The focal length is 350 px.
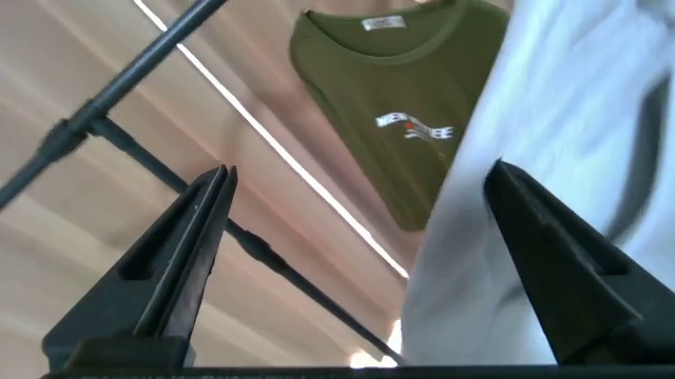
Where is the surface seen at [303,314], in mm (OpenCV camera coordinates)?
(-91, 373, 1051)

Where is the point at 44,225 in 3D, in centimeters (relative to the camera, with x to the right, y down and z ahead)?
(-55.4, 6.3, 65.5)

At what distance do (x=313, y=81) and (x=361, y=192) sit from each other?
395mm

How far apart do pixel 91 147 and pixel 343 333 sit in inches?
35.74

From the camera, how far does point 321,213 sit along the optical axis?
2.884ft

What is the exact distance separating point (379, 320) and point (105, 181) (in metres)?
0.915

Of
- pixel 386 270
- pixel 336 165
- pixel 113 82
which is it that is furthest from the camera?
pixel 386 270

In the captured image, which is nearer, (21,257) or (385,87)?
(385,87)

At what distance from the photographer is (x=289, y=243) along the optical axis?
91.5 cm

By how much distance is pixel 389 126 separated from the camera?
59.1cm

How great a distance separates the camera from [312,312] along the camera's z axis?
1.065 m

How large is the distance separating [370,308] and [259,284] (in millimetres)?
410

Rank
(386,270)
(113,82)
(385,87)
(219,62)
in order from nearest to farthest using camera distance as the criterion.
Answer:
(113,82), (385,87), (219,62), (386,270)

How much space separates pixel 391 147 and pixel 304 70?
20.3 cm

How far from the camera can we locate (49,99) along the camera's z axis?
0.570m

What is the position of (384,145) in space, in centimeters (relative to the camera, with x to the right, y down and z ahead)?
(9.3, -8.5, 61.9)

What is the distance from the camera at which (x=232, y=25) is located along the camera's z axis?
25.48 inches

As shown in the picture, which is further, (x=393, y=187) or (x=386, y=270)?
(x=386, y=270)

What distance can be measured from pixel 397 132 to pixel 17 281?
0.795 m

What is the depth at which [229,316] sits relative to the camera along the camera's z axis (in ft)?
3.022

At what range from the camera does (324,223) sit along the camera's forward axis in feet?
2.971

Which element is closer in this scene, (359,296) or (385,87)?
(385,87)

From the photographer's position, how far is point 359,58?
489 millimetres
